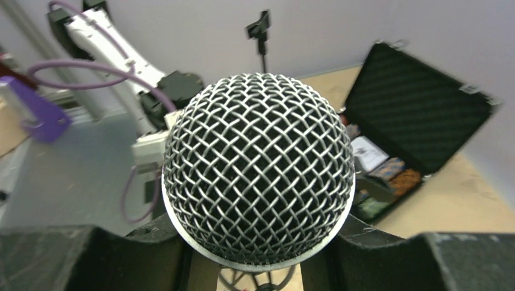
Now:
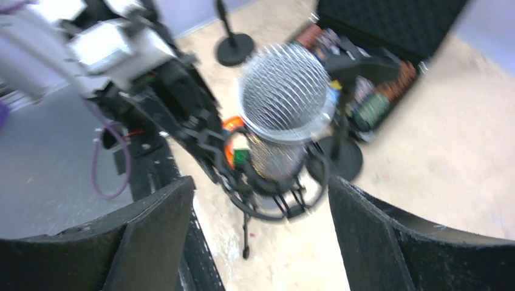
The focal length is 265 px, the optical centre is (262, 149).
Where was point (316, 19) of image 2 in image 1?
[343, 109]
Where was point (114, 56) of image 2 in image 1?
hidden
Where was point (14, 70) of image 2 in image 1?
[88, 93]
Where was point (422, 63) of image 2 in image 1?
[426, 173]
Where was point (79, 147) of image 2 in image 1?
[118, 169]
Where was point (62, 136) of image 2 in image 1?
[106, 156]
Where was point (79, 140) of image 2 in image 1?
[120, 163]
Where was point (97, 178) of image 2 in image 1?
[126, 201]
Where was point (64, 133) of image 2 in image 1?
[109, 153]
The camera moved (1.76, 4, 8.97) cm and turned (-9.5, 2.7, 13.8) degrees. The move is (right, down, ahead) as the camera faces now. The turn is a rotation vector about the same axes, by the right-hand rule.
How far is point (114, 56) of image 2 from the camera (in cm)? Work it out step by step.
In image 1: hidden, so can't triangulate
Depth ~ 19.3 cm
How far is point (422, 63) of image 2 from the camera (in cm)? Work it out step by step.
In image 1: (426, 173)
Lens distortion: small
Corrected for the turn = (426, 173) rotated by (9.5, -2.7, -13.8) degrees = (407, 92)
Parallax in y = 92 - 63 = 29 px
Pixels from centre = 92 - 149 = -57 px
Depth = (focal length * move down - pixels from centre * move ahead) / parallax = (265 * 4 - (-57) * 8.97) / 29 = (1060 - (-511.29)) / 29 = 1571.29 / 29 = 54.2 cm
